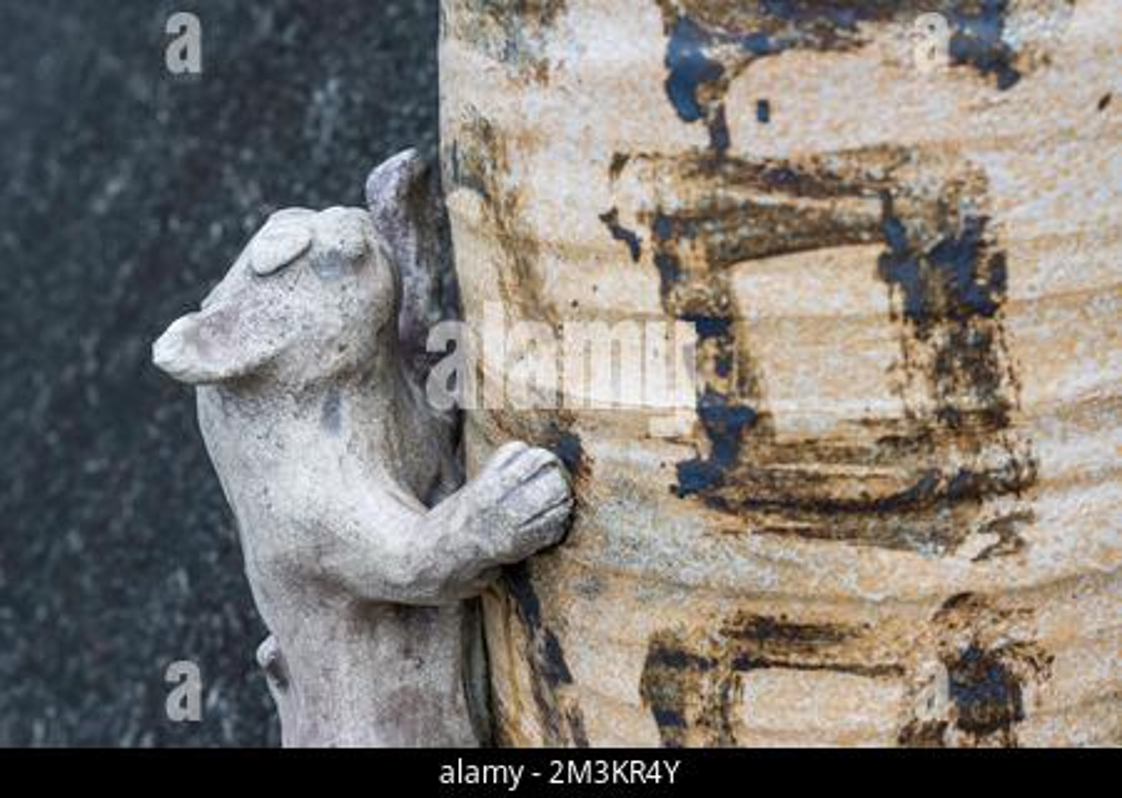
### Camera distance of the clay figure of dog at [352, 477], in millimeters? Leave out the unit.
692

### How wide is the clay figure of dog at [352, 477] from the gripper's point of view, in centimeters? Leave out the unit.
7.0

